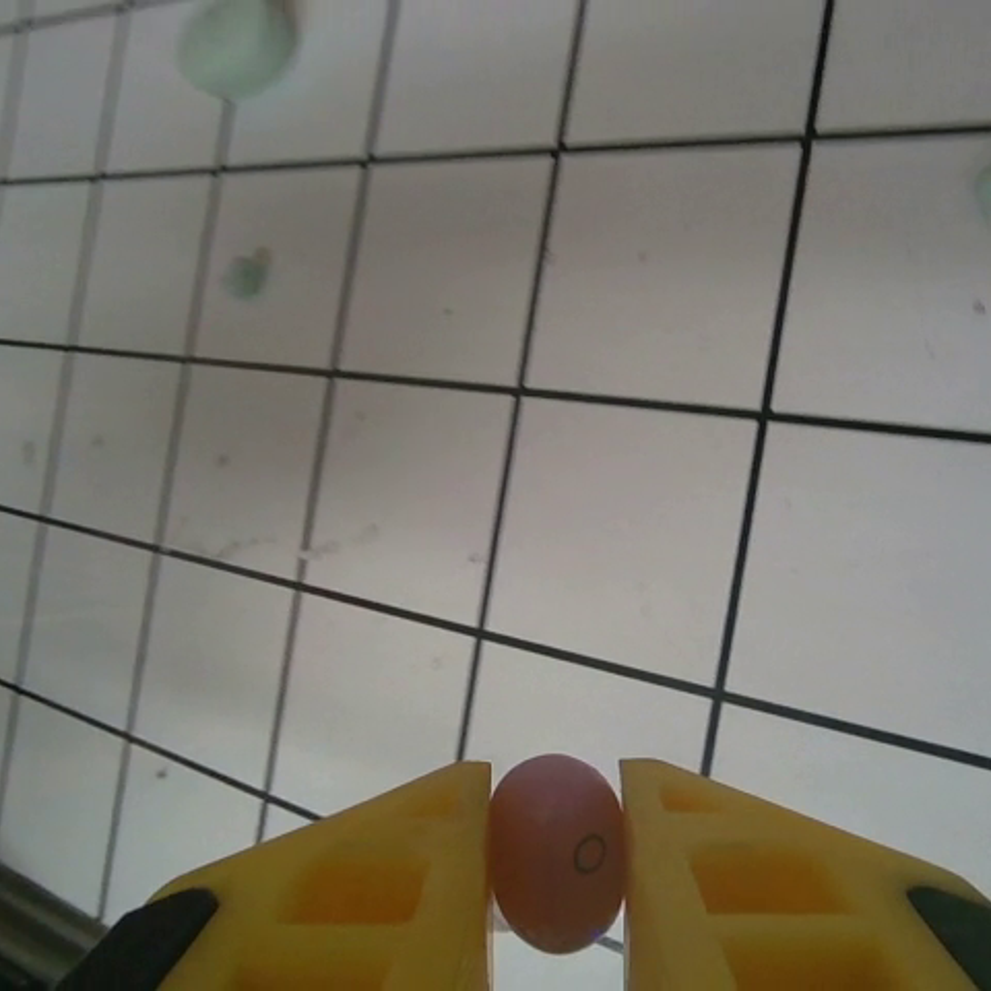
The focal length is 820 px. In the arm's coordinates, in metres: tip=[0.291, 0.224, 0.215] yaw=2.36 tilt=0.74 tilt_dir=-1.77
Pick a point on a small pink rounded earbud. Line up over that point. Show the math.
Small pink rounded earbud: at (560, 855)
Spot straight below the gripper: (558, 805)
Error right in the image: about 0.005 m
Error up in the image: about -0.002 m
Image right, in the arm's axes = (cos(yaw), sin(yaw)) = (cos(2.36), sin(2.36)) = (-0.710, 0.704)
Image up, in the arm's axes = (-sin(yaw), cos(yaw)) = (-0.704, -0.710)
Move = error right * image right + error up * image up = 0.005 * (-0.710, 0.704) + (-0.002) * (-0.704, -0.710) = (-0.002, 0.005) m
Goal = tip + move = (0.291, 0.224) + (-0.002, 0.005) = (0.289, 0.229) m
Distance to move = sqrt((-0.002)^2 + 0.005^2) = 0.005 m
Already lined up (within 0.02 m)? 0.005 < 0.02, so yes
